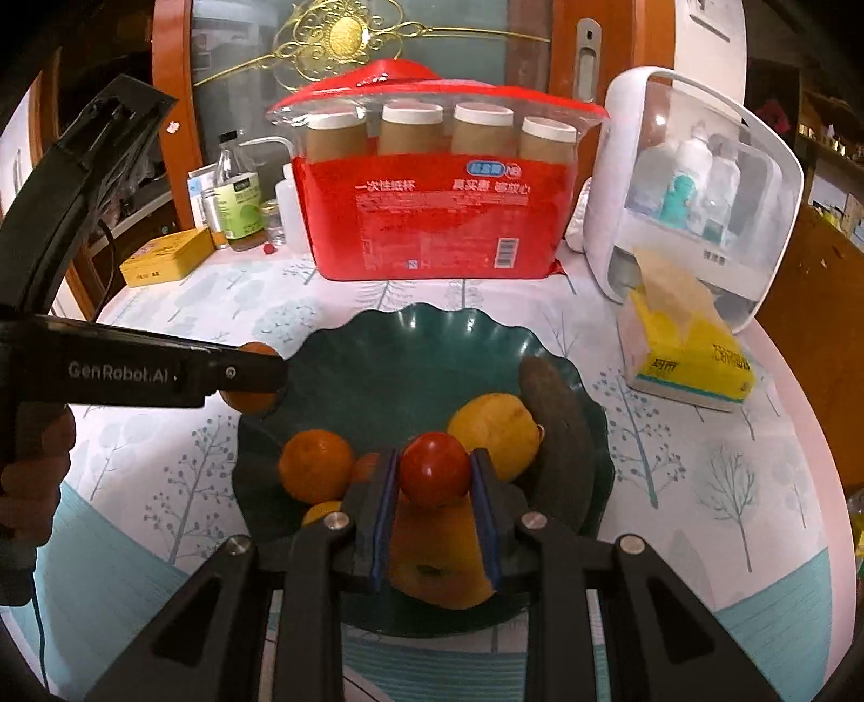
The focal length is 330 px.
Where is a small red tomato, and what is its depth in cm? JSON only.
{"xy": [433, 466], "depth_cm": 10.6}
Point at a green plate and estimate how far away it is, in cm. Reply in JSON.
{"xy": [385, 378], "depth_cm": 25.1}
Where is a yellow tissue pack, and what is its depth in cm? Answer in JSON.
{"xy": [682, 354], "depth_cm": 21.5}
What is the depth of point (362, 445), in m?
0.211
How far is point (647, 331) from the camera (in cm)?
23.4
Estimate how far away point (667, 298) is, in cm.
22.5
